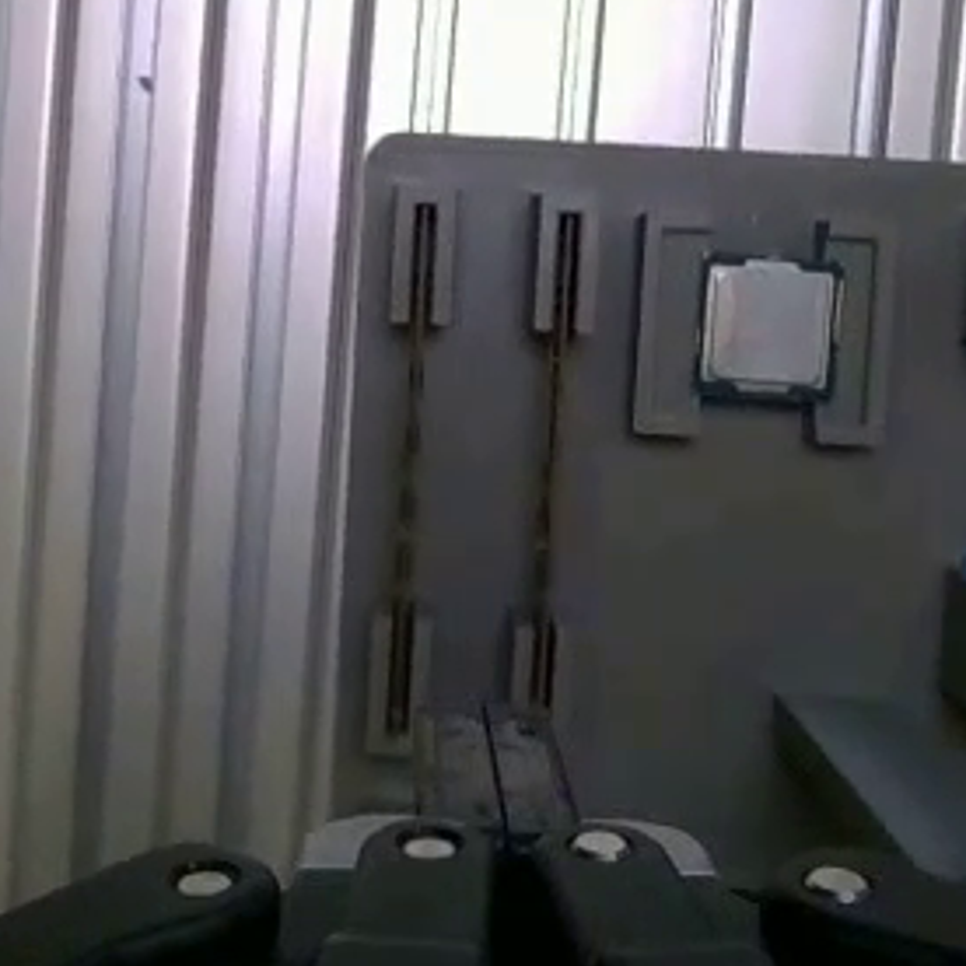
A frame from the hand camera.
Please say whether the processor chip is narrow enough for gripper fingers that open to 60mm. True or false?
true
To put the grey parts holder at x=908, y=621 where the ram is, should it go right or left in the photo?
left
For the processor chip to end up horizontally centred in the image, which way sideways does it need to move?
left
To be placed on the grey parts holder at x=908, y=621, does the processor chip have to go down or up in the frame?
down
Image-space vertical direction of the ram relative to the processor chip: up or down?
down
